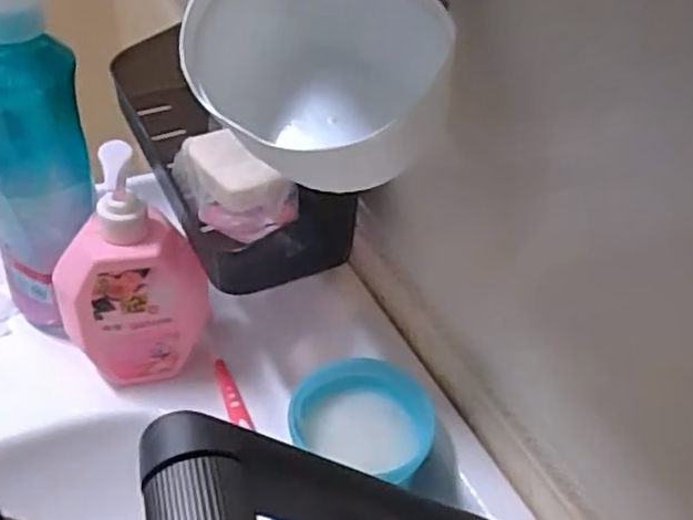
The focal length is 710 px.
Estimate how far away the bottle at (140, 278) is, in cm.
47.5
